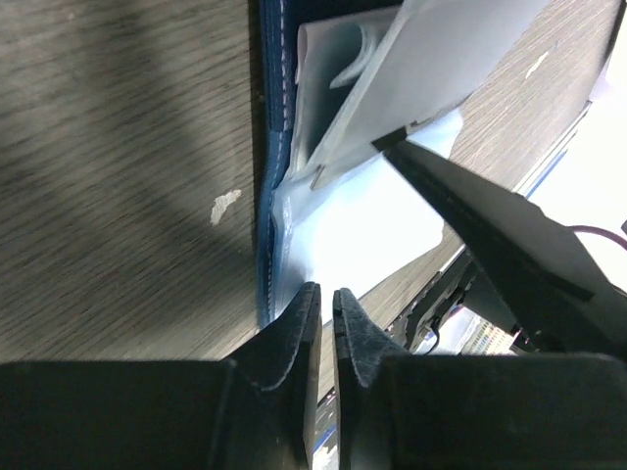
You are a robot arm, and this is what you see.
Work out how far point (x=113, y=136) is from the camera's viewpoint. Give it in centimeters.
approximately 7.4 centimeters
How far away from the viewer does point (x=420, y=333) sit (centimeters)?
approximately 34.8 centimeters
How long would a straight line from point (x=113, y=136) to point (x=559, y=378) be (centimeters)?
approximately 7.4 centimeters
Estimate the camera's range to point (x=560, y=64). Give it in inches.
approximately 11.6 inches
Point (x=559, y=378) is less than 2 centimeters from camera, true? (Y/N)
N
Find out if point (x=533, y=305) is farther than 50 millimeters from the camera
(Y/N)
Y
